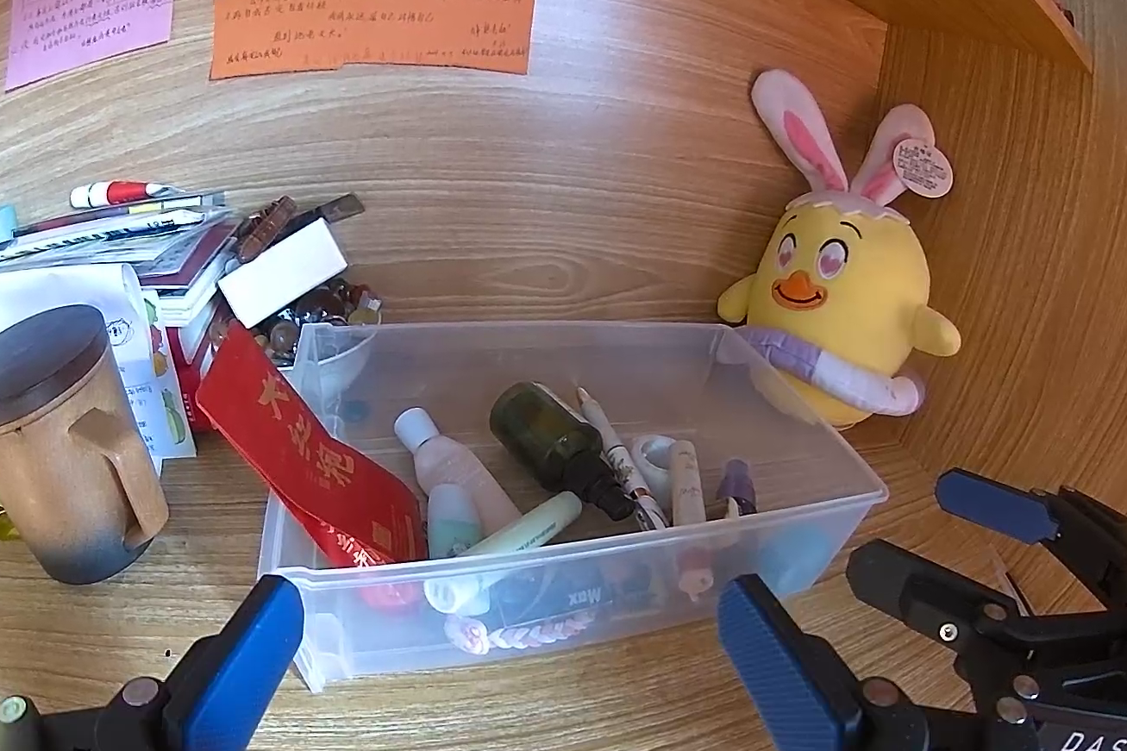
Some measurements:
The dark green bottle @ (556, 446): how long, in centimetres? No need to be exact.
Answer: Best guess, 9 centimetres.
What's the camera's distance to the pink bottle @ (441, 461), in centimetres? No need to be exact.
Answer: Looks like 27 centimetres.
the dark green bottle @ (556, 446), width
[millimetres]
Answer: About 38 millimetres, judging by the image.
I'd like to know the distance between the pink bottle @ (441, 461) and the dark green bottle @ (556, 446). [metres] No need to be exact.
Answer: They're about 0.06 metres apart.
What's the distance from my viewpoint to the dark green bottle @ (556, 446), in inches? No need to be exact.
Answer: 10 inches.
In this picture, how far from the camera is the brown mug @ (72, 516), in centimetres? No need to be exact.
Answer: Maybe 17 centimetres.
